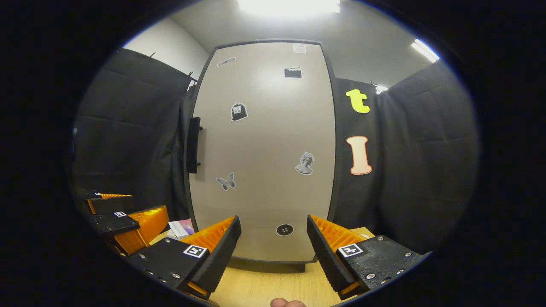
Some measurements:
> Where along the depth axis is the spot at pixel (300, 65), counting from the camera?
Looking through the camera, the spot at pixel (300, 65) is about 299 millimetres away.
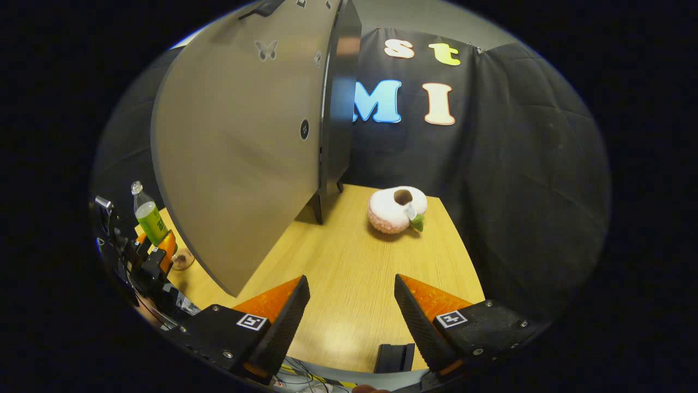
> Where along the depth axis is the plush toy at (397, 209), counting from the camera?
Looking through the camera, the plush toy at (397, 209) is about 438 millimetres away.
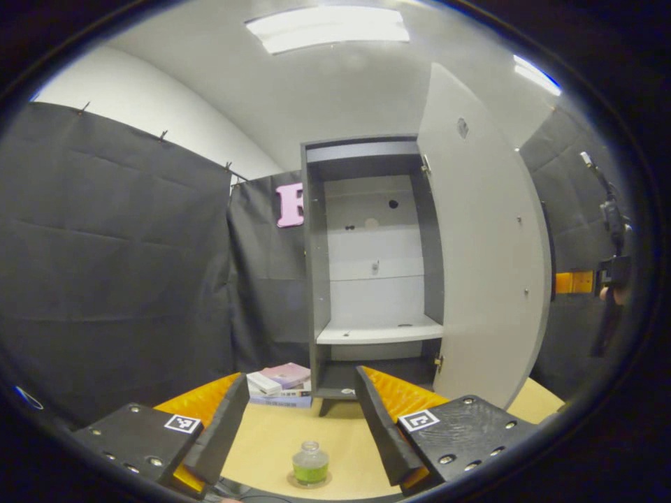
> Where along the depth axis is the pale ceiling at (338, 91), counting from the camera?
Looking through the camera, the pale ceiling at (338, 91) is about 1768 millimetres away.
